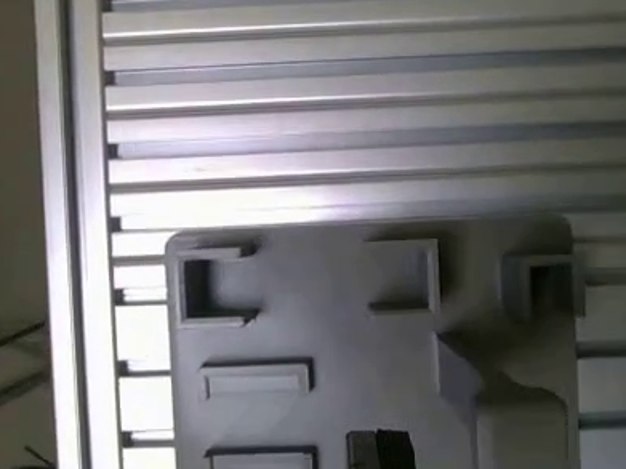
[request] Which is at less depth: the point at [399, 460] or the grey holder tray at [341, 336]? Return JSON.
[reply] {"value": "point at [399, 460]"}
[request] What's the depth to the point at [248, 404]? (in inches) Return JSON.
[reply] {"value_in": 13.1}
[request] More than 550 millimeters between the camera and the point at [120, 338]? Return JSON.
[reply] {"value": false}
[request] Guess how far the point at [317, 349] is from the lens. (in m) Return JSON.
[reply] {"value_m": 0.334}
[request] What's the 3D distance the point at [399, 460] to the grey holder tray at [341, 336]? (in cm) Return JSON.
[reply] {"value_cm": 18.9}
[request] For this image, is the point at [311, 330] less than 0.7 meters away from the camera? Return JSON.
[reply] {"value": true}
